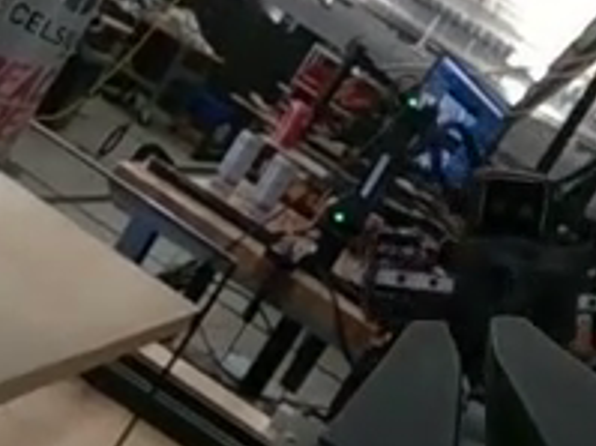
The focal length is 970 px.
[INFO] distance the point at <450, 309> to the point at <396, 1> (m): 4.80
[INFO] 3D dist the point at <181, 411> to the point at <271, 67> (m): 4.63
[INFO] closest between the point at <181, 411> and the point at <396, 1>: point at <181, 411>
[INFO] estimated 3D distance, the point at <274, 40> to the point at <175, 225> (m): 3.60
